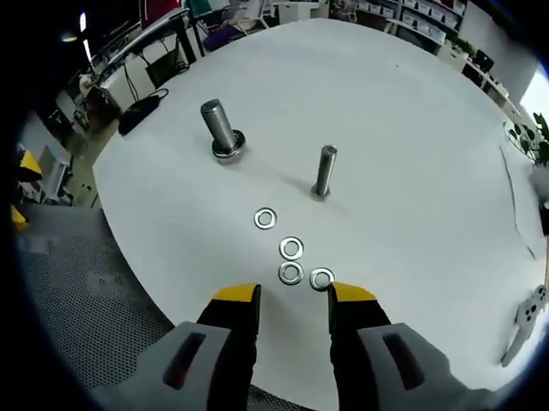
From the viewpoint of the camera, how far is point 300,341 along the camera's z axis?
0.109 m

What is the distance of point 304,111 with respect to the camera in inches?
7.74

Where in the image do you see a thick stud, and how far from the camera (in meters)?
(222,129), 0.145 meters

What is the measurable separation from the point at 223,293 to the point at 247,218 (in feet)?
0.241

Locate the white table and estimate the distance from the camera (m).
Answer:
(412, 129), 0.171 m

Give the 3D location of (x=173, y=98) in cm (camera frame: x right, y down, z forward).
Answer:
(-20.1, -20.7, 26.9)

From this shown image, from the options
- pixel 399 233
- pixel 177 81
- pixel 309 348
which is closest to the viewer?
pixel 309 348

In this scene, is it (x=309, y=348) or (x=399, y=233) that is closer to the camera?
(x=309, y=348)

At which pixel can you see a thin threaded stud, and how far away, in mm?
[324, 170], 115 mm

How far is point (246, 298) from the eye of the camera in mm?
86

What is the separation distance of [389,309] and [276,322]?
9.1 centimetres

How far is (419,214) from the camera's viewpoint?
0.131 m

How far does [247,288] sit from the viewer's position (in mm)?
96

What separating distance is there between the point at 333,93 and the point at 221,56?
0.339 metres

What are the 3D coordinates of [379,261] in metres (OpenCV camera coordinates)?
(0.083, 0.045, 0.123)

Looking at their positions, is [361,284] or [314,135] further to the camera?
[314,135]

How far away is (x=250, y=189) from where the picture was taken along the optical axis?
16.3 cm

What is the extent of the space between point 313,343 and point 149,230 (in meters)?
0.190

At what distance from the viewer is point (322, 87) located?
0.705 ft

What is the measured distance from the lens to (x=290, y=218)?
148 millimetres
